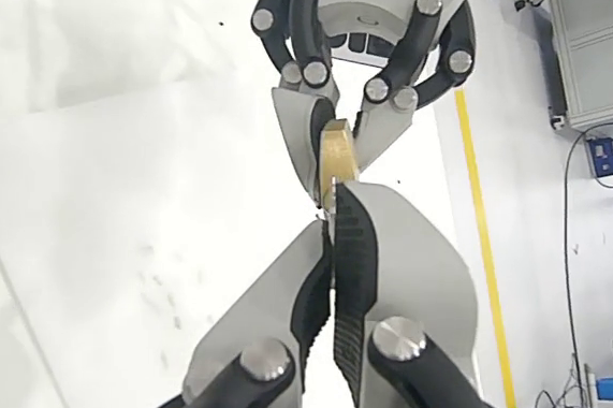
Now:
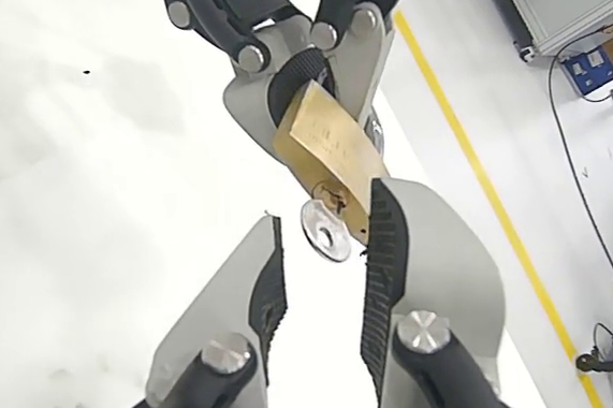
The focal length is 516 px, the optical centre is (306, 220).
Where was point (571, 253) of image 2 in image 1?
[540, 320]
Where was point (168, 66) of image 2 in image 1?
hidden
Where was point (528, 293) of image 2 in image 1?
[491, 343]
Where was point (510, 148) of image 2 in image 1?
[515, 206]
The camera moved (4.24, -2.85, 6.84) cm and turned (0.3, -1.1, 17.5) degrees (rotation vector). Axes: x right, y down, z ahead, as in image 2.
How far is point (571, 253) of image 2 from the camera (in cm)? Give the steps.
Same point in image 1: (540, 320)
Lens distortion: small
With the camera's turn undone = (540, 320) rotated by (-0.3, 1.1, -17.5) degrees = (572, 246)
Parallax in y = 246 - 253 = -7 px, too small to triangulate
Depth: about 246.1 cm
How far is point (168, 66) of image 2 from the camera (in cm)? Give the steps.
Same point in image 1: hidden, so can't triangulate
Depth: about 35.9 cm
